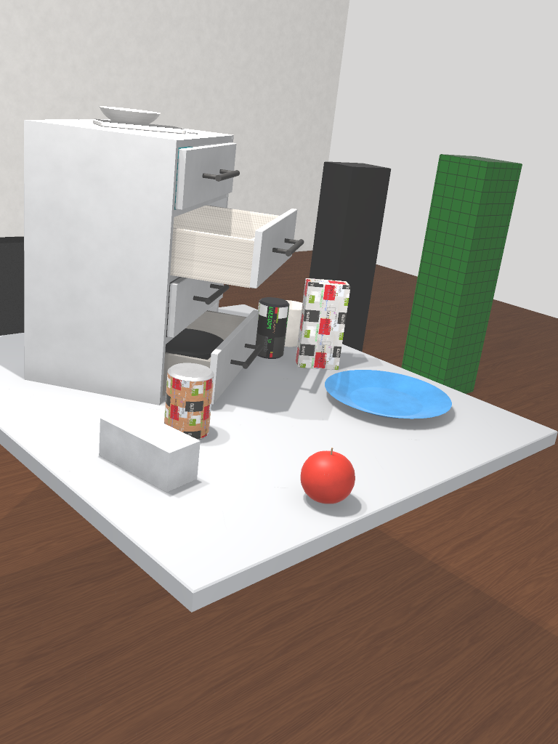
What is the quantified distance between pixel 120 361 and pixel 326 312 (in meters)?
0.46

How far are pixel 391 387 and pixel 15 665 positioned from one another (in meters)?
1.06

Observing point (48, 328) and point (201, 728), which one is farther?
point (201, 728)

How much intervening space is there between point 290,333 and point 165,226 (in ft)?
1.80

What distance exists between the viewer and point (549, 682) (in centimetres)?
186.0

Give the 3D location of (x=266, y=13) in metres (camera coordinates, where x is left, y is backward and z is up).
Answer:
(0.095, -5.642, 2.680)

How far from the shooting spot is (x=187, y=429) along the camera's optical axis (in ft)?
3.93

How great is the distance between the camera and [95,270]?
1276mm

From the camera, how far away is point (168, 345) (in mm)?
1562

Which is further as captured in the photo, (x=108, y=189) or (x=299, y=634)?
(x=299, y=634)

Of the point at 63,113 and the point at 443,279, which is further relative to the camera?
the point at 63,113

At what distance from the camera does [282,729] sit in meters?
1.63

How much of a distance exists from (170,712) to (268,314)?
0.89m

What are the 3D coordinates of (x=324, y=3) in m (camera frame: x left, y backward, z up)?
(-0.362, -6.021, 2.941)

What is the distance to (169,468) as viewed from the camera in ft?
3.41

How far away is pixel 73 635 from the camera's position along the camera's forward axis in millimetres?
1826

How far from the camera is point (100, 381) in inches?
52.80

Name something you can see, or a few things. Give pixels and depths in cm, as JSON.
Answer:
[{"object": "phone", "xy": [139, 126], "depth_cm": 130.8}]
